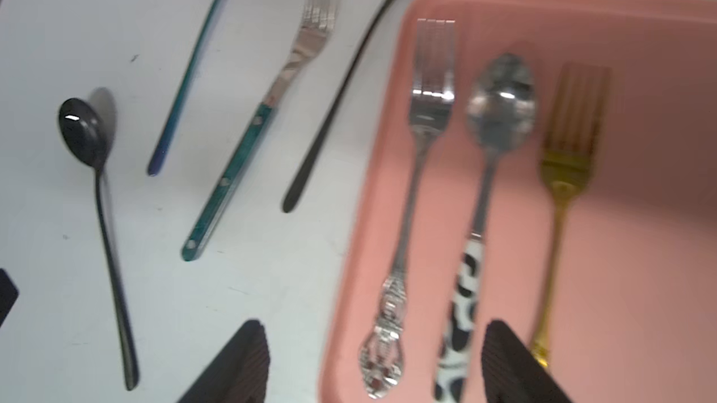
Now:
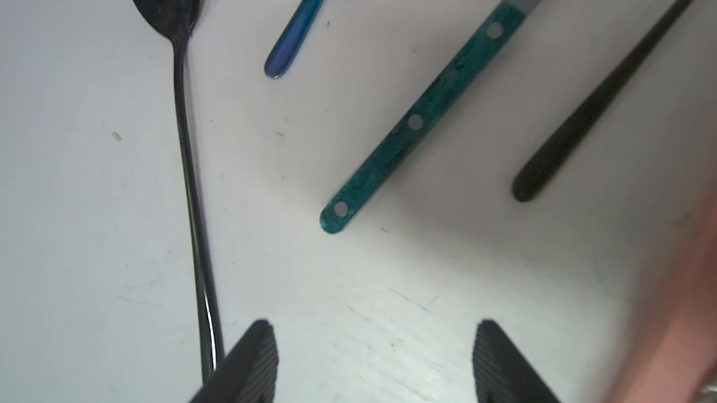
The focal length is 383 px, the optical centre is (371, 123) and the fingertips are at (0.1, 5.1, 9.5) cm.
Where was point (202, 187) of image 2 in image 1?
[117, 254]
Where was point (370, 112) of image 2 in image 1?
[205, 183]
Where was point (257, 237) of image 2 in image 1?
[150, 278]
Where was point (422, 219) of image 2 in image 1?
[238, 239]
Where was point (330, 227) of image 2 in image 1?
[187, 257]
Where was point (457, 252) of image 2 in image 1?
[259, 253]
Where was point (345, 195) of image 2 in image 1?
[192, 235]
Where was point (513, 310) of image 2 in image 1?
[291, 279]
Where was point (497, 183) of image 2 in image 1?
[274, 206]
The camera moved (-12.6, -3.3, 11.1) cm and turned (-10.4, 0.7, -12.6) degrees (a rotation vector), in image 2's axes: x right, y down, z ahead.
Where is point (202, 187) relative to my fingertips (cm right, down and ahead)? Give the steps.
In image 1: (117, 254)
Lens distortion: small
With the camera's turn undone = (117, 254) rotated by (10.4, -0.7, 12.6) degrees = (104, 125)
Shift in x = 104 - 202 = -98 px
Pixels from centre = 104 - 371 = -267 px
Depth = (focal length * move right - pixels from centre * move ahead) / shift = (383 * (-12.6) - (-267) * 11.1) / (-98) = (-4825.8 - (-2963.7)) / (-98) = -1862.1 / (-98) = 19.0 cm
Right of the camera ≈ -8.4 cm
Down from the camera ≈ 3.0 cm
Offset = (right, down, depth) - fingertips = (-8.4, 3.0, 19.0) - (0.1, 5.1, 9.5) = (-8.5, -2.1, 9.5) cm
Between the fingers? no
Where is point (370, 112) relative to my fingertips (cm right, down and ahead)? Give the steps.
In image 1: (205, 183)
Lens distortion: small
With the camera's turn undone = (205, 183) rotated by (10.4, -0.7, 12.6) degrees = (198, 76)
Shift in x = 198 - 370 = -172 px
Pixels from centre = 198 - 371 = -173 px
Depth = (focal length * move right - pixels from centre * move ahead) / shift = (383 * (-12.6) - (-173) * 11.1) / (-172) = (-4825.8 - (-1920.3)) / (-172) = -2905.5 / (-172) = 16.9 cm
Right of the camera = (x - centre x) * depth / focal length = (370 - 371) * 16.9 / 383 = 0.0 cm
Down from the camera = (y - centre y) * depth / focal length = (112 - 123) * 16.9 / 383 = -0.5 cm
Offset = (right, down, depth) - fingertips = (0.0, -0.5, 16.9) - (0.1, 5.1, 9.5) = (-0.1, -5.6, 7.4) cm
Between the fingers? no
